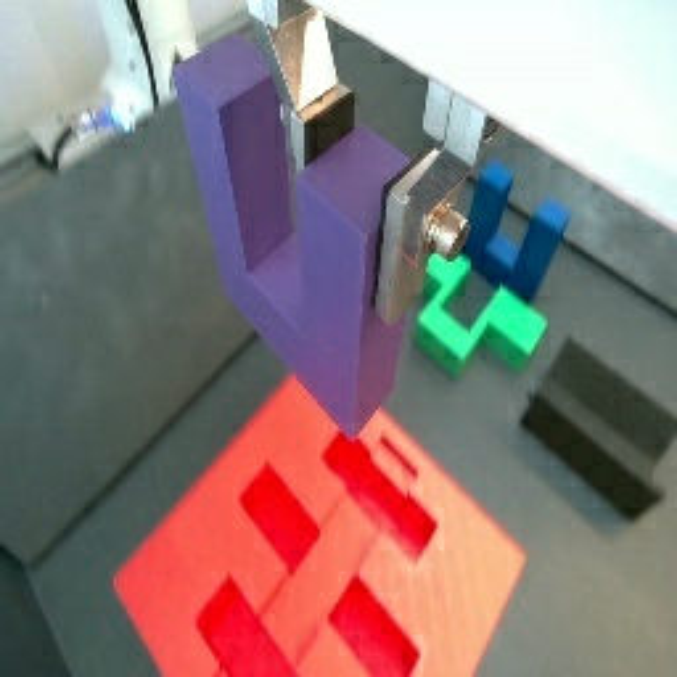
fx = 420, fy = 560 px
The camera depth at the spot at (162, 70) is 526 mm.
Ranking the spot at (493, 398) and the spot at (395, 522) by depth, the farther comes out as the spot at (493, 398).
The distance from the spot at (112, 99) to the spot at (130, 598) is 517 mm.
